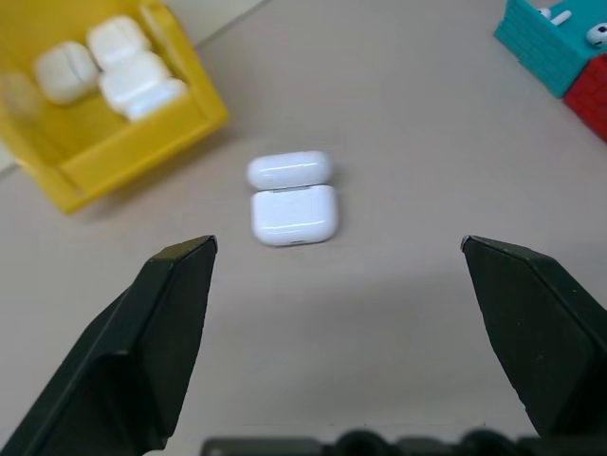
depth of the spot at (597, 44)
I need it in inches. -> 10.0
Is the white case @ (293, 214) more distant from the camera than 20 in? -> no
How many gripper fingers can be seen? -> Two gripper fingers can be seen.
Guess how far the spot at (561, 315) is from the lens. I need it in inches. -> 2.6
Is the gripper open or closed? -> The gripper is open.
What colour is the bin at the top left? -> Yellow.
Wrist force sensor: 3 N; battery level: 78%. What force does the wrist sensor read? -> The wrist force sensor reads 3 N.
